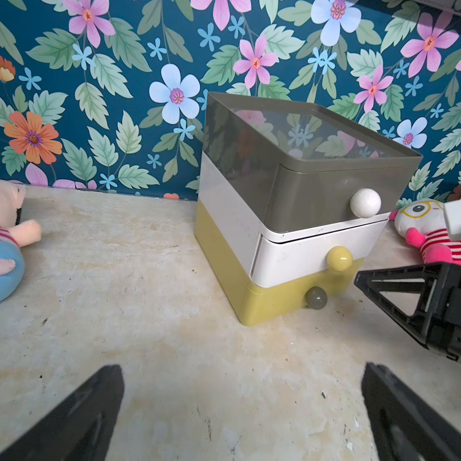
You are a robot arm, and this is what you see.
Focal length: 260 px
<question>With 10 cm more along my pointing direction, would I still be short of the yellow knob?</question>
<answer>yes</answer>
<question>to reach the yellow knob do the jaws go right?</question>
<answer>yes</answer>
